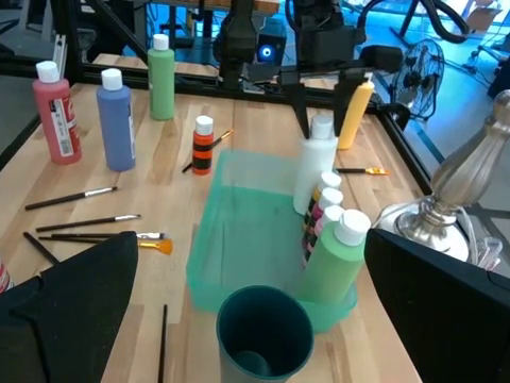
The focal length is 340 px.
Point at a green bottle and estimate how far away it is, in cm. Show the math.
Pixel: (159, 54)
Endpoints: (161, 34), (161, 119)
Span in the image = 119 − 34 = 85 px
True span ≈ 16.3 cm
Distance = focal length × true span / span in the image = 340 × 16.3 / 85 = 65.2 cm
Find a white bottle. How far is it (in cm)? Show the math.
Pixel: (318, 148)
Endpoints: (299, 162), (331, 167)
Span in the image = √((331 − 299)² + (167 − 162)²) = 32 px
True span ≈ 4.5 cm
Distance = focal length × true span / span in the image = 340 × 4.5 / 32 = 47.8 cm
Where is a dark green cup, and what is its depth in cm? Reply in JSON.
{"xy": [264, 326], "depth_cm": 34.3}
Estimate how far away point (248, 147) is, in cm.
67.7
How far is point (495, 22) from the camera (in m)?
4.14
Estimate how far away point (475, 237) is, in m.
0.46
